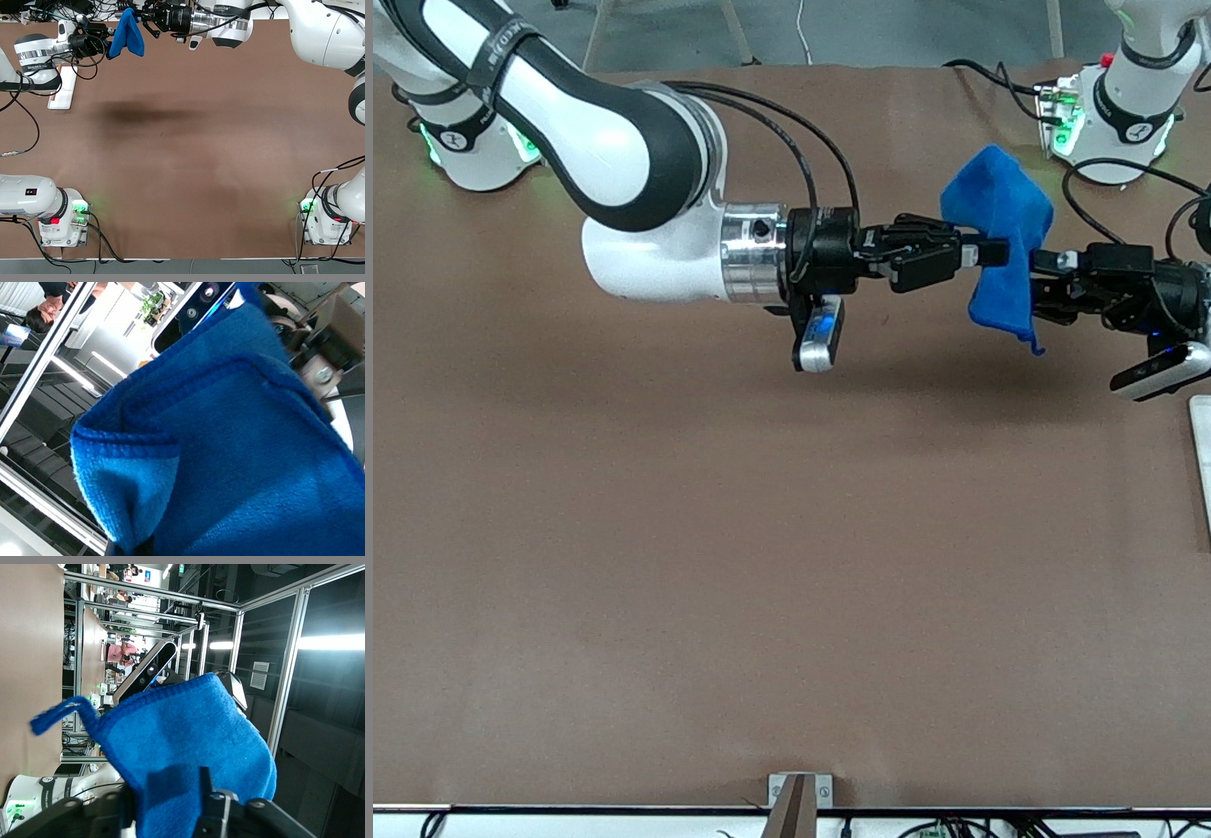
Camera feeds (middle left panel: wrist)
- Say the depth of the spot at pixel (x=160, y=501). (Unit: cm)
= 13.9
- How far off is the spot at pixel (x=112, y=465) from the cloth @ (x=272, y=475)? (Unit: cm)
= 7.0
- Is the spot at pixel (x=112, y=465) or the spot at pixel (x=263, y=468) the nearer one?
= spot at pixel (x=112, y=465)
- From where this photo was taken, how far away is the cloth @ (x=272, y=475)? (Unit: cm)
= 15.5
